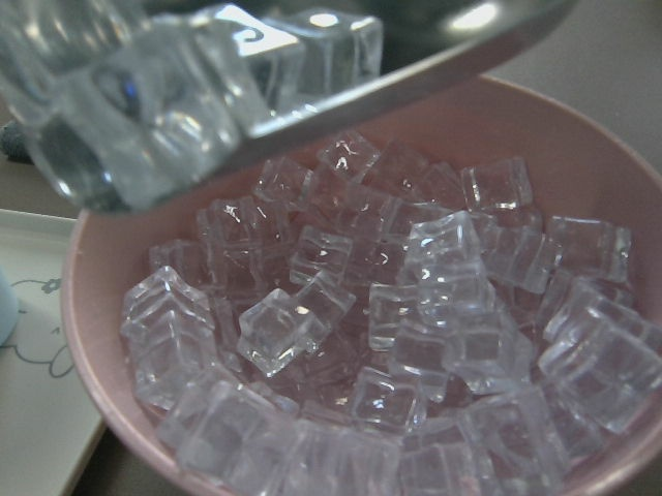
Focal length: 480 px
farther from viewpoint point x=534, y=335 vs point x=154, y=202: point x=534, y=335
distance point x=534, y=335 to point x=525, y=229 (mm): 48
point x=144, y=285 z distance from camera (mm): 177
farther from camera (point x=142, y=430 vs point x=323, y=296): point x=323, y=296
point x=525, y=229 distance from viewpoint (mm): 205
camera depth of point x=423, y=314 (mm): 181
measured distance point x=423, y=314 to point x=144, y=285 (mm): 104
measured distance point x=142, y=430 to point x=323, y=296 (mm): 99
